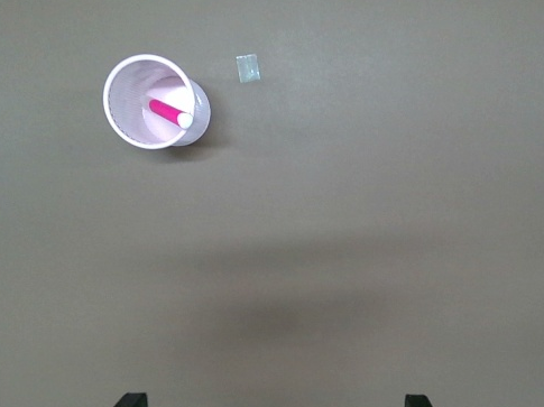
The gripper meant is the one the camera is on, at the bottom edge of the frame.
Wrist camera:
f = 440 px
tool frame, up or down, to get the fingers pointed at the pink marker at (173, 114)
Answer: up
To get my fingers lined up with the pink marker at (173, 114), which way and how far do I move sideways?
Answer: left 13.4 centimeters
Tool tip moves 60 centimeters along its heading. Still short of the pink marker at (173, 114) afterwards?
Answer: nope
